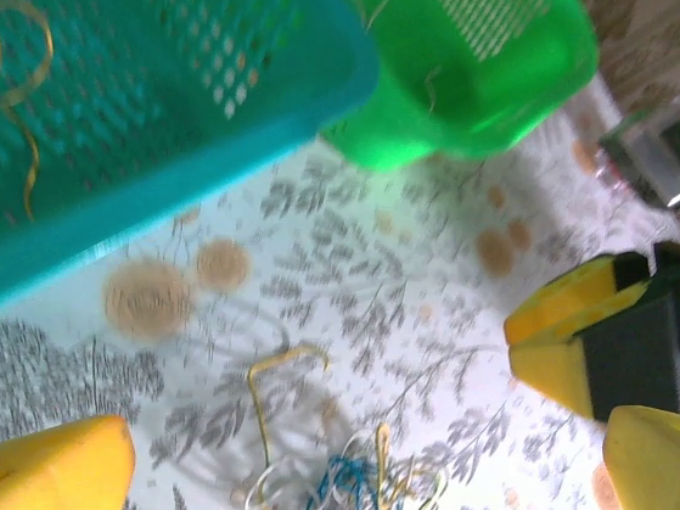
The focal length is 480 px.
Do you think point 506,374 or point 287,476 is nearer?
point 287,476

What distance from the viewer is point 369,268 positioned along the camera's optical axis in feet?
1.01

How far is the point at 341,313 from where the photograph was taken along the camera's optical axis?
28.8cm

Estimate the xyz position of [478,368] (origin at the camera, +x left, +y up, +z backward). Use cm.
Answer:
(-9.8, -8.0, -32.8)

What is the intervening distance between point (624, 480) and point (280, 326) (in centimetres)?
20.0

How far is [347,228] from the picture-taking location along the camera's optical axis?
0.31 metres

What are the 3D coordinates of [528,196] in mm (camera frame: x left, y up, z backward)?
(-172, 53, -426)

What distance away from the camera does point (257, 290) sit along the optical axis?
26.6 cm

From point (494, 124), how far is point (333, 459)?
209 millimetres

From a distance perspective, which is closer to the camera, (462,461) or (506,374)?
(462,461)

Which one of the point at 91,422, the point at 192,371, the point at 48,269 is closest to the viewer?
the point at 91,422

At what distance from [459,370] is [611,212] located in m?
0.30

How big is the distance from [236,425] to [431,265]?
173mm

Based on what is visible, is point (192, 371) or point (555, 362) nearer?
point (555, 362)

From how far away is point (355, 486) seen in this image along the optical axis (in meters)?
0.26

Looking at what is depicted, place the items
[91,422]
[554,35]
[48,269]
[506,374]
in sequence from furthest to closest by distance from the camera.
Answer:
[554,35] → [506,374] → [48,269] → [91,422]

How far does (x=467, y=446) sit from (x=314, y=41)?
0.26 m

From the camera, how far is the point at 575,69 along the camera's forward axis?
35.2 centimetres

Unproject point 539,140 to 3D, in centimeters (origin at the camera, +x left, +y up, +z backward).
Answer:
(-20.0, 11.5, -46.8)

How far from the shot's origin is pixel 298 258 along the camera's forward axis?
0.937ft

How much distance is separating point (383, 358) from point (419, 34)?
0.937 feet

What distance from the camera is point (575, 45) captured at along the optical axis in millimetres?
372

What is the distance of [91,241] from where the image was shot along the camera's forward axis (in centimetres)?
13.1
